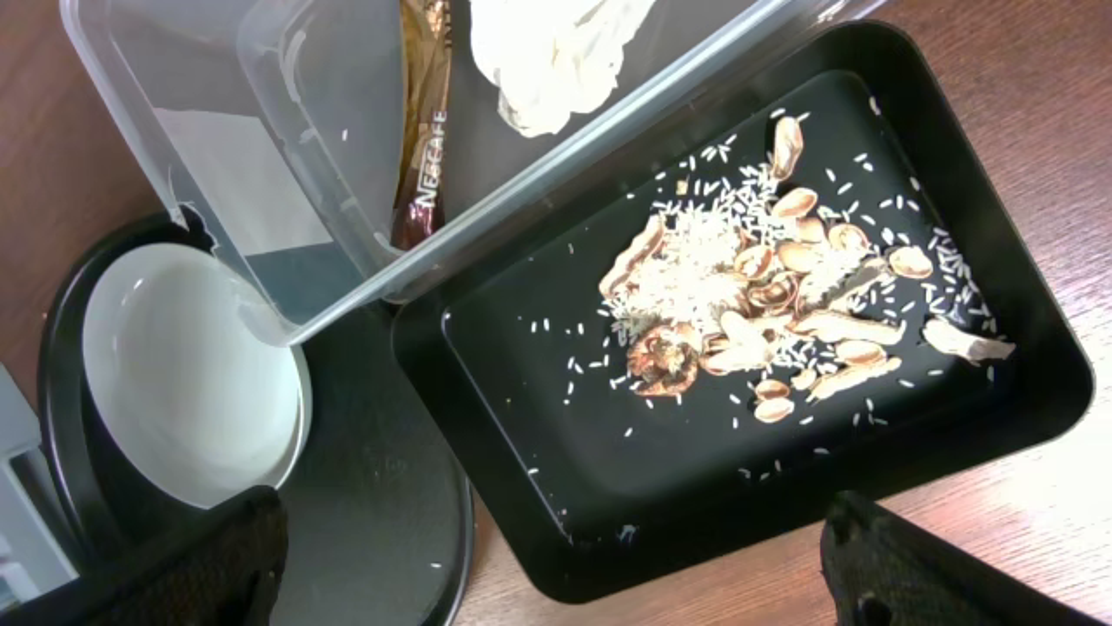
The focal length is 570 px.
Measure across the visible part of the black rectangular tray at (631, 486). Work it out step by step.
True size ~ 28.0 cm
Edges: (471, 479), (995, 195)
Size in pixels = sqrt((995 - 471)**2 + (479 - 195)**2) = 596 px
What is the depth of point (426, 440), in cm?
35.6
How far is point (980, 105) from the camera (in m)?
0.242
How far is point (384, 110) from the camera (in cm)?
31.9
